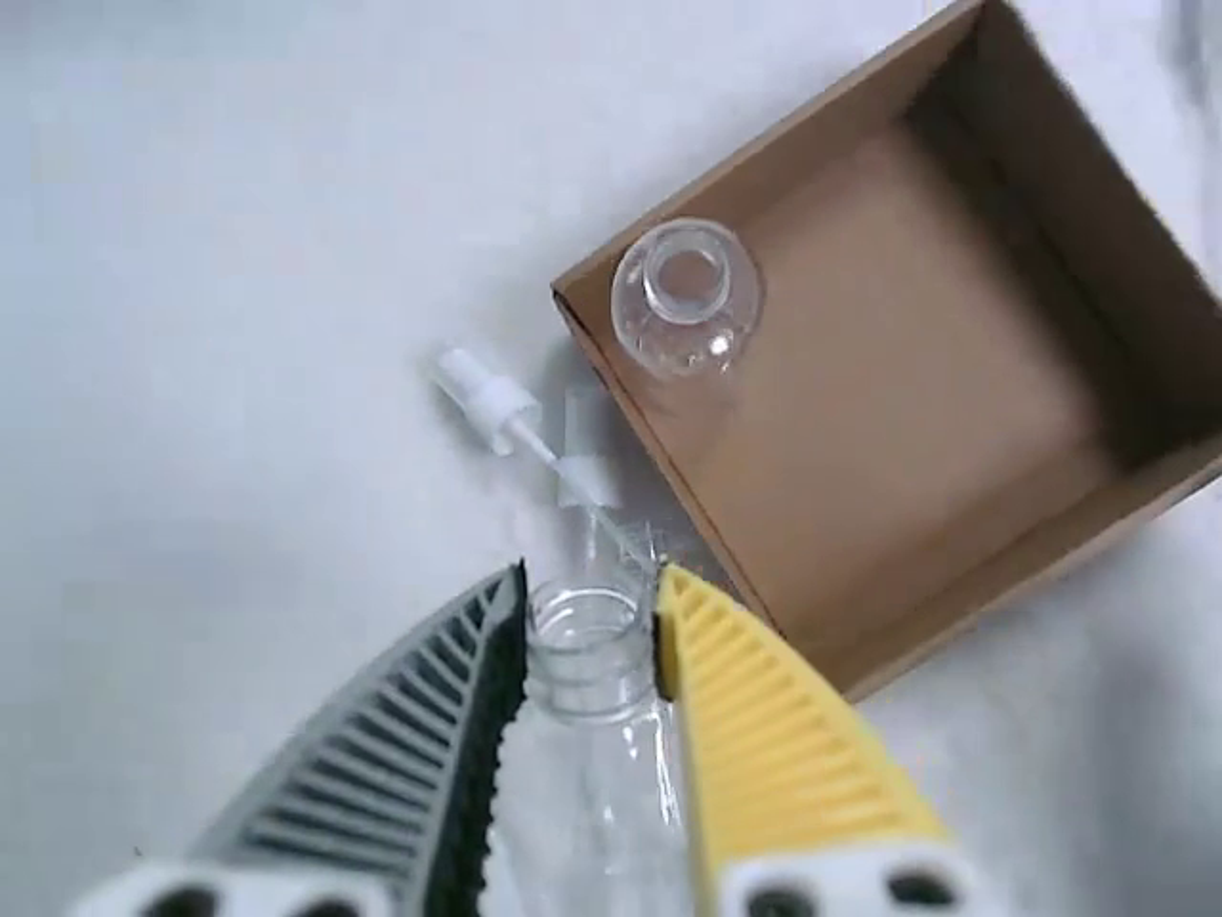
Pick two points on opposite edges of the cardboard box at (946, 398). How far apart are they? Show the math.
Real size ≈ 15.7 cm
Endpoints: (769, 132), (1063, 572)
Apparent size = √((1063 - 769)² + (572 - 132)²) = 529 px
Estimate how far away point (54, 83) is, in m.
0.36
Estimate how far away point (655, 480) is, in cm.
31.2
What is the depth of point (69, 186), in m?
0.36
